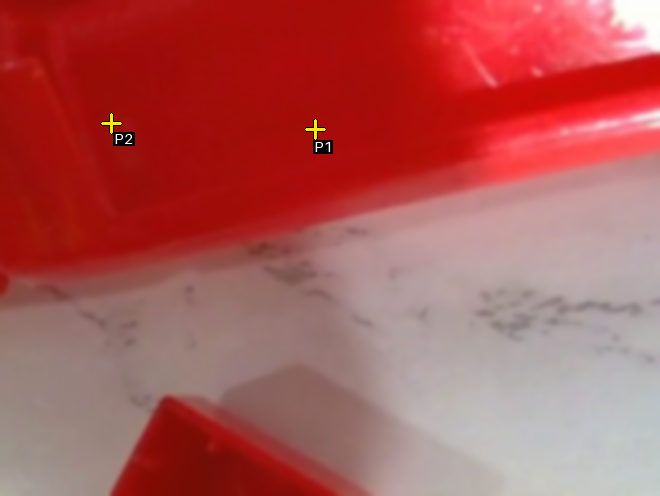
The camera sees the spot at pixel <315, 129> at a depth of 7.6 cm.
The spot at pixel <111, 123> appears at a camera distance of 7.1 cm.
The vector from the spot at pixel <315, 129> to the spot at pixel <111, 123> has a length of 1.9 cm.
